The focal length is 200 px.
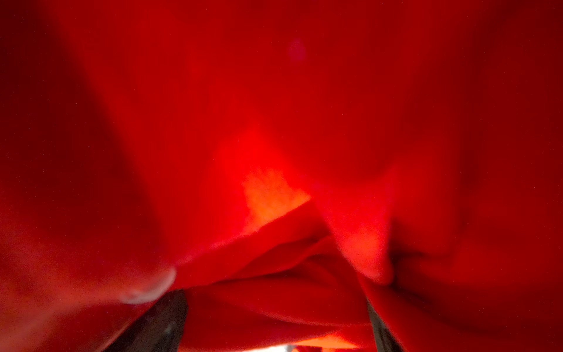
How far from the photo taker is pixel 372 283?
8.8 centimetres

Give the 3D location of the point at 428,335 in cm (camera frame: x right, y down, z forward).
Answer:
(5.0, 4.8, 6.5)

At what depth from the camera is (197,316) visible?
10.1 cm

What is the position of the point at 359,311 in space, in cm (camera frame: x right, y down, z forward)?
(4.1, 6.0, 9.7)

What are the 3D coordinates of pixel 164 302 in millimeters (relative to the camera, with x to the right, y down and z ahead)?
(-45, 46, 80)

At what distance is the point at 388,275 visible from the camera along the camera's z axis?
9.0 cm

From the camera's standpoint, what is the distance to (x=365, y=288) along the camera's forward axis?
8.9cm

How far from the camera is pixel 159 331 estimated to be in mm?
73

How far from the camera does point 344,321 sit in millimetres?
95

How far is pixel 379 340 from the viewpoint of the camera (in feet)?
0.28

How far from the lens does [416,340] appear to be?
0.203ft

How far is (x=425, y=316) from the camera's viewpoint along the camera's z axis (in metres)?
0.07
